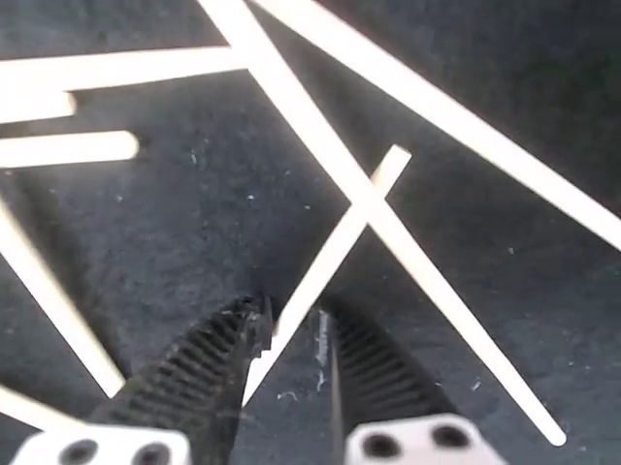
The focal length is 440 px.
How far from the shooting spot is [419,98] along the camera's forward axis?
8.4 centimetres

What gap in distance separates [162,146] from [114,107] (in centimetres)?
1.2

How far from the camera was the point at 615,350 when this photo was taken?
0.409ft

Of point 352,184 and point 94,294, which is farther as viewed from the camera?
point 94,294

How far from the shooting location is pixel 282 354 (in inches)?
5.12

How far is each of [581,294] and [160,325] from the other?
11.2cm

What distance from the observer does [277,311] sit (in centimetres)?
11.9

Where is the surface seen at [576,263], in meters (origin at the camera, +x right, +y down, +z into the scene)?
(0.066, 0.009, 0.107)

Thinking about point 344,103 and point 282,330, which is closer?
point 344,103

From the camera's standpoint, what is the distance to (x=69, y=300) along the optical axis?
0.394 feet

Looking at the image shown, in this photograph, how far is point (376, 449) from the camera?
0.245 feet

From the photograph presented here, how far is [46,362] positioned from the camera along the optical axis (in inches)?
5.36

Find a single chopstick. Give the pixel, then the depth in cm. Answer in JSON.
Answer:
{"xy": [335, 243], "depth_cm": 10.5}

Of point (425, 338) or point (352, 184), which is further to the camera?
point (425, 338)

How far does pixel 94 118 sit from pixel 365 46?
5.5cm

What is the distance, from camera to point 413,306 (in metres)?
0.117

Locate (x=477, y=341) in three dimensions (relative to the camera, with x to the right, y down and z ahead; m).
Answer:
(0.049, 0.032, 0.124)
